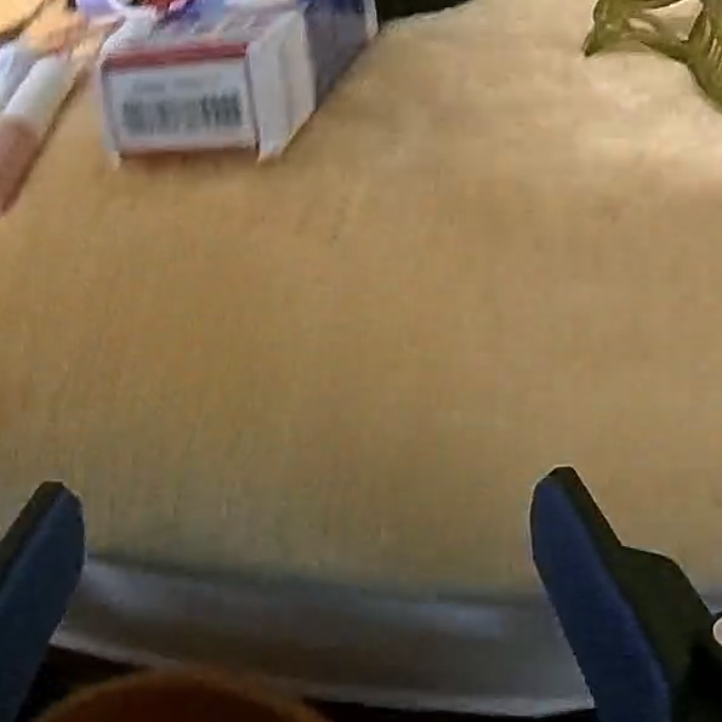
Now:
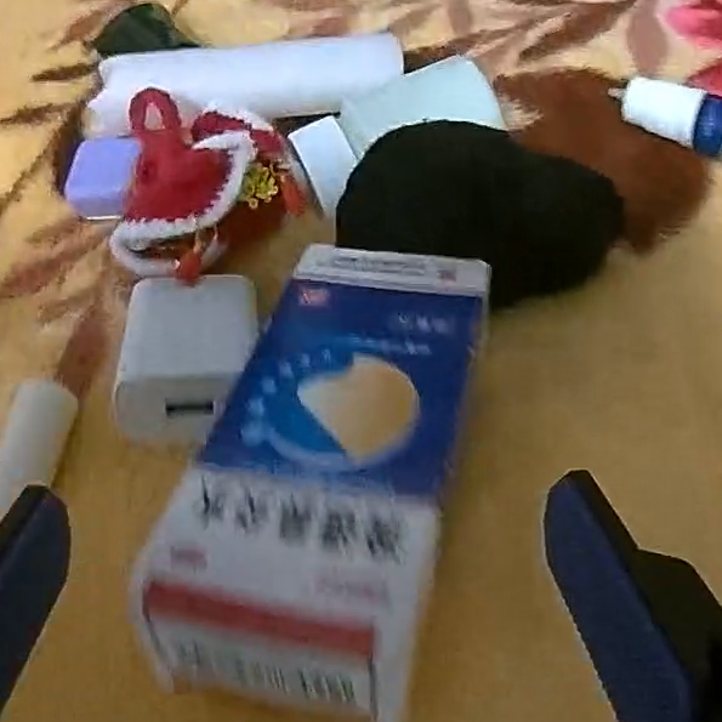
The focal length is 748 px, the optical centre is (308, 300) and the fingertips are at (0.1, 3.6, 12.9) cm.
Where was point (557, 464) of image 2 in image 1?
[422, 65]
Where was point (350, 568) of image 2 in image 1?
[238, 32]
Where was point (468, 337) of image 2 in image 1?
out of view
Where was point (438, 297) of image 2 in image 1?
out of view
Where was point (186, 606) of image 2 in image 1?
[129, 61]
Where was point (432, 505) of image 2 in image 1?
[302, 21]
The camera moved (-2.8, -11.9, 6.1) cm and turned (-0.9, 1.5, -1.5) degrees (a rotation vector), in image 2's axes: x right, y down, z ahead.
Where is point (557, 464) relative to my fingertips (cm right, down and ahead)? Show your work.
Match in image 1: (422, 65)
Lens distortion: large, but it has little effect on this depth
Corrected for the turn = (422, 65) rotated by (0.9, -1.5, 1.5) degrees = (409, 56)
Disparity in y = 56 − 464 = -408 px
Pixels from centre = 56 − 300 = -244 px
Depth = (focal length × move down − pixels from centre × move ahead) ÷ disparity = (748 × (-11.9) − (-244) × 6.1) ÷ (-408) = (-8901.2 − (-1488.4)) ÷ (-408) = -7412.8 ÷ (-408) = 18.2 cm
Right of the camera ≈ 6.4 cm
Down from the camera ≈ 4.2 cm
Offset = (right, down, depth) − fingertips = (6.4, 4.2, 18.2) − (0.1, 3.6, 12.9) = (6.3, 0.6, 5.3) cm
Is that point where the fingertips would close? no
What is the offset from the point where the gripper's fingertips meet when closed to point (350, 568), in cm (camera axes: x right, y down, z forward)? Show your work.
Match in image 1: (238, 32)
Lens distortion: small
Corrected for the turn = (238, 32) rotated by (0.9, -1.5, 1.5) degrees = (225, 16)
Disparity in y = 16 − 568 = -552 px
Pixels from centre = 16 − 300 = -284 px
Depth = (focal length × move down − pixels from centre × move ahead) ÷ disparity = (748 × (-11.9) − (-284) × 6.1) ÷ (-552) = (-8901.2 − (-1732.4)) ÷ (-552) = -7168.8 ÷ (-552) = 13.0 cm
Right of the camera ≈ 0.8 cm
Down from the camera ≈ 4.9 cm
Offset = (right, down, depth) − fingertips = (0.8, 4.9, 13.0) − (0.1, 3.6, 12.9) = (0.7, 1.3, 0.1) cm
Is that point where the fingertips would close? maybe
